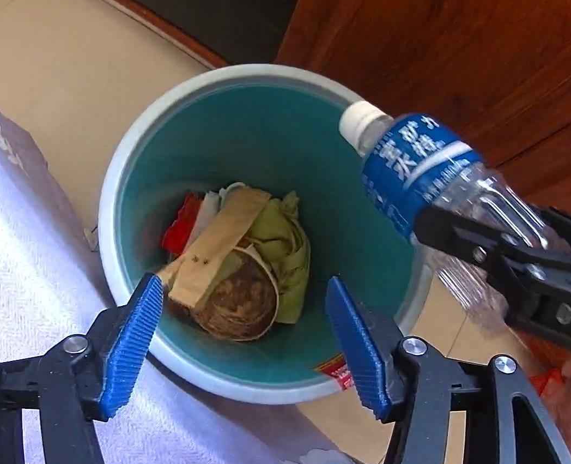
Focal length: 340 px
[INFO] the surface at x=278, y=386 depth estimate: 190mm
[INFO] the surface at x=271, y=62 depth estimate: 526mm
[INFO] the surface at x=74, y=76 depth estimate: 601mm
